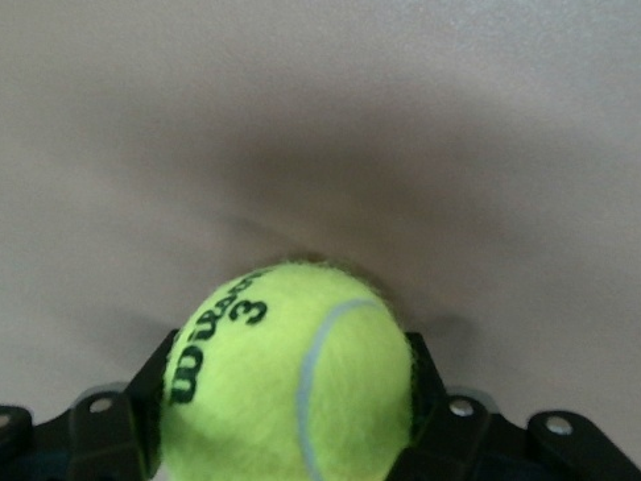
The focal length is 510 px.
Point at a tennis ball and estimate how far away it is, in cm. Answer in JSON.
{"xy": [286, 392], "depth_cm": 11.5}
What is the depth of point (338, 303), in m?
0.13
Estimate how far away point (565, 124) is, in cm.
13.7
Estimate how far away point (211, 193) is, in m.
0.15
